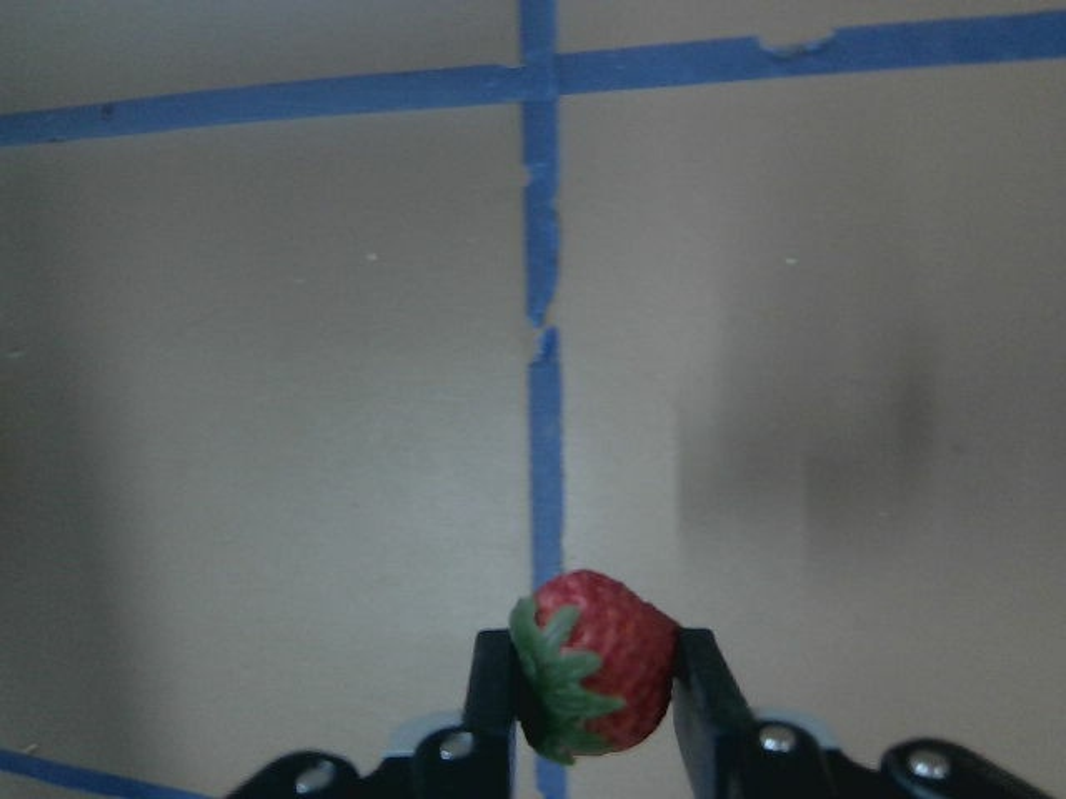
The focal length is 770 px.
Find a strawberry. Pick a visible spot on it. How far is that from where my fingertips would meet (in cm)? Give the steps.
Where the fingertips would meet: pixel (594, 680), depth ≈ 16.0 cm
Strawberry: pixel (593, 648), depth ≈ 14.0 cm
Ahead = object depth - fingertip depth = 14.0 - 16.0 = -2.0 cm
Right of the fingertips ≈ -0.2 cm
Down from the fingertips ≈ -1.3 cm
Total distance = sqrt(ahead^2 + right^2 + down^2) = sqrt((-2.0)^2 + (-0.2)^2 + (-1.3)^2) = 2.4 cm
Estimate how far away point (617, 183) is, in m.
0.197
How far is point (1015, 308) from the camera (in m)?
0.177
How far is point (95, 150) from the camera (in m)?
0.239
